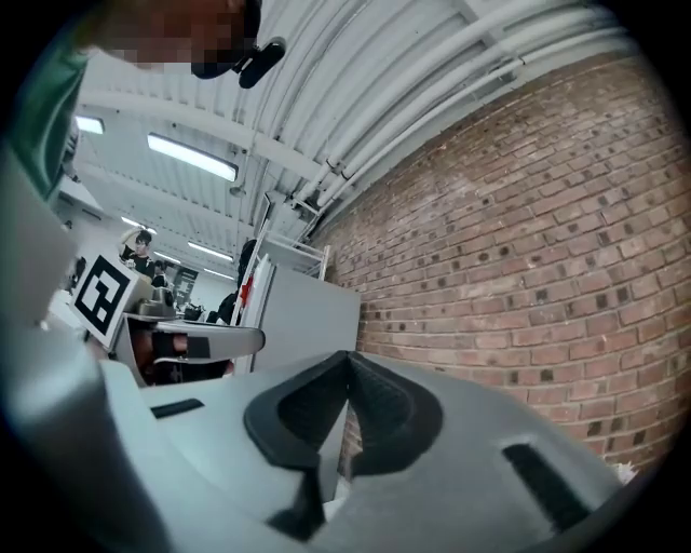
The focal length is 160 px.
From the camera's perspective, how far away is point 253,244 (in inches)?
44.87

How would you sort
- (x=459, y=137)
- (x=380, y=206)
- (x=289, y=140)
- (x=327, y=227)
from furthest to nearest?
(x=327, y=227)
(x=289, y=140)
(x=380, y=206)
(x=459, y=137)

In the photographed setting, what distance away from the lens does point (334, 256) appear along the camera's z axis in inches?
60.43

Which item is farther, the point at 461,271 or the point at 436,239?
the point at 436,239

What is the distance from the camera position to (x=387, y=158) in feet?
3.928

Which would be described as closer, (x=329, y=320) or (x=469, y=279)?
(x=469, y=279)

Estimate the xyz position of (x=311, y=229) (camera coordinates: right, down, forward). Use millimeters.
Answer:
(-487, -557, 2134)

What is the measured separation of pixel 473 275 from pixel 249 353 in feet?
2.260

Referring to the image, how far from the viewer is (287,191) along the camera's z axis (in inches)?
80.49

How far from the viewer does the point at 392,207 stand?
3.421 feet

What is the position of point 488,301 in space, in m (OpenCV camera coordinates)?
(0.484, 0.108, 0.448)

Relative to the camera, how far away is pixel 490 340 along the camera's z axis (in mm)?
402

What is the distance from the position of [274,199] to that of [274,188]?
263mm

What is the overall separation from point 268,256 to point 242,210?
251.8 cm

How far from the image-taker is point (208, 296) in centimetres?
477.8

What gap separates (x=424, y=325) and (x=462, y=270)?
0.271 m

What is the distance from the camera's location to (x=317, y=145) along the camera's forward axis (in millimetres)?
1410
